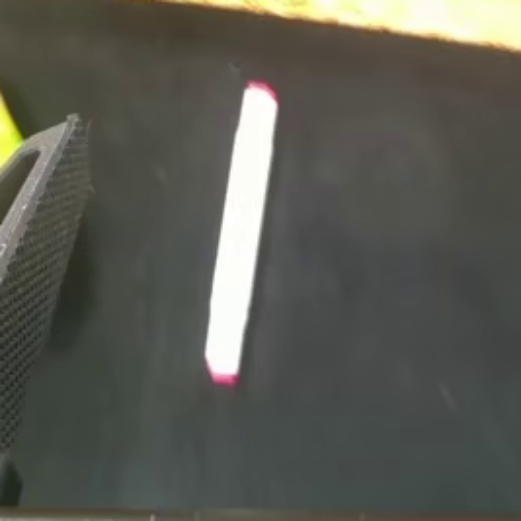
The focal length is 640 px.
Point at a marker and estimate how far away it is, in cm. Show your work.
Pixel: (242, 227)
Opposite edges: (218, 382), (264, 83)
Apparent span = sqrt((264 - 218)**2 + (382 - 83)**2) = 303 px
Actual span ~ 16.0 cm
Depth = focal length * actual span / apparent span = 640 * 16.0 / 303 = 33.8 cm
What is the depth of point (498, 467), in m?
0.301
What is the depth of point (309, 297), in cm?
32.8
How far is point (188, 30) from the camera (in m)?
0.369
